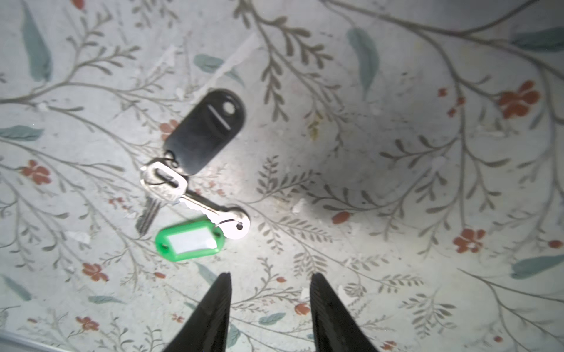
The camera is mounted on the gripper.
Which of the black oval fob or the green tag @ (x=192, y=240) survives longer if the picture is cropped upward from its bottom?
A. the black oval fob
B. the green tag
A

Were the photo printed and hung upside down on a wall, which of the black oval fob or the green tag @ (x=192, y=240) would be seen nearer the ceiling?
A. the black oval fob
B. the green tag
B

